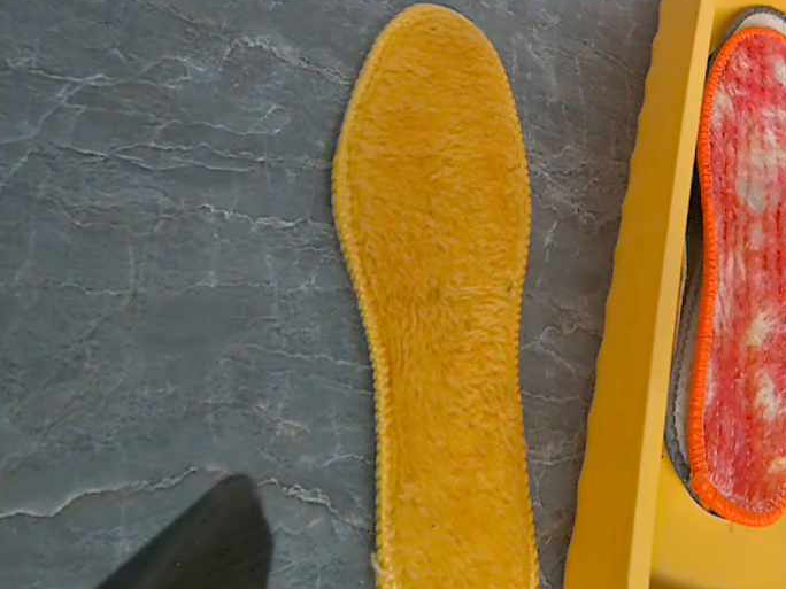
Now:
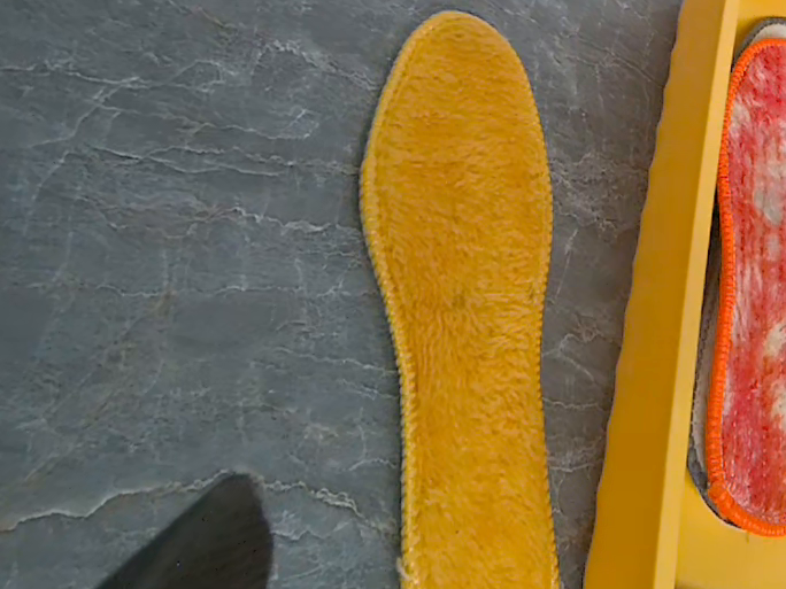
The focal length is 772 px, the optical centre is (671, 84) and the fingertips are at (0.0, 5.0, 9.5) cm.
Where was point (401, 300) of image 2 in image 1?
[374, 294]
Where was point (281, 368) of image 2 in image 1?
[251, 364]
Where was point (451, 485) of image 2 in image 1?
[426, 479]
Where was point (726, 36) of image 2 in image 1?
[704, 24]
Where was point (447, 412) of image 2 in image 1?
[422, 406]
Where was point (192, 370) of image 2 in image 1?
[160, 367]
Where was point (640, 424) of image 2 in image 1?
[618, 413]
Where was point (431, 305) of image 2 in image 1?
[405, 299]
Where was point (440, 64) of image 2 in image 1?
[414, 58]
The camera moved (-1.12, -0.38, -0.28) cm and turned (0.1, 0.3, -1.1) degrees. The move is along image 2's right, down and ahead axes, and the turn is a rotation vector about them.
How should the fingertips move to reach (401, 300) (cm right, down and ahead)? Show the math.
Match in image 1: (374, 294)
Lens distortion: small
With the camera's turn undone = (374, 294) rotated by (-0.1, -0.3, 1.1) degrees = (365, 290)
Shift in x = 365 - 401 = -36 px
Pixels from centre = 365 - 671 = -306 px
Depth = (focal length * move right - pixels from centre * move ahead) / shift = (772 * (-1.12) - (-306) * (-0.28)) / (-36) = (-864.64 - 85.68) / (-36) = -950.32 / (-36) = 26.4 cm
Right of the camera ≈ -9.3 cm
Down from the camera ≈ 6.9 cm
Offset = (right, down, depth) - fingertips = (-9.3, 6.9, 26.4) - (0.0, 5.0, 9.5) = (-9.3, 1.9, 16.9) cm
Between the fingers? no
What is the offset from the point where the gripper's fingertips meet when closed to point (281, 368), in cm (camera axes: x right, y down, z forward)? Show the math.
Match in image 1: (251, 364)
Lens distortion: small
With the camera's turn undone = (251, 364) rotated by (-0.1, -0.3, 1.1) degrees = (240, 358)
Shift in x = 240 - 281 = -41 px
Pixels from centre = 240 - 671 = -431 px
Depth = (focal length * move right - pixels from centre * move ahead) / shift = (772 * (-1.12) - (-431) * (-0.28)) / (-41) = (-864.64 - 120.68) / (-41) = -985.32 / (-41) = 24.0 cm
Right of the camera ≈ -12.2 cm
Down from the camera ≈ 8.3 cm
Offset = (right, down, depth) - fingertips = (-12.2, 8.3, 24.0) - (0.0, 5.0, 9.5) = (-12.2, 3.3, 14.5) cm
Between the fingers? no
